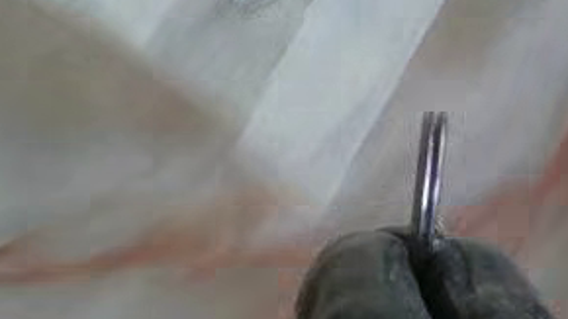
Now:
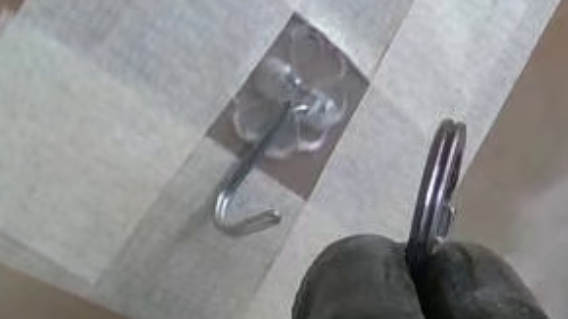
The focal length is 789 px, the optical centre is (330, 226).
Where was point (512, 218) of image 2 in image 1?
[486, 50]
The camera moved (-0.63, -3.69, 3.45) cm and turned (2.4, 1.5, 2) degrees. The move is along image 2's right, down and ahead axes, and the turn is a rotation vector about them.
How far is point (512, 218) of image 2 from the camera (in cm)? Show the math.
Match in image 1: (486, 50)
Lens distortion: small
With the camera's turn undone = (486, 50) rotated by (-2.4, -1.5, -2) degrees = (458, 80)
Parallax in y = 80 - 218 = -138 px
Pixels from centre = 80 - 226 = -146 px
Depth = (focal length · move down - pixels from centre · move ahead) / parallax = (789 · (-3.69) - (-146) · 3.45) / (-138) = (-2911.41 - (-503.7)) / (-138) = -2407.71 / (-138) = 17.4 cm
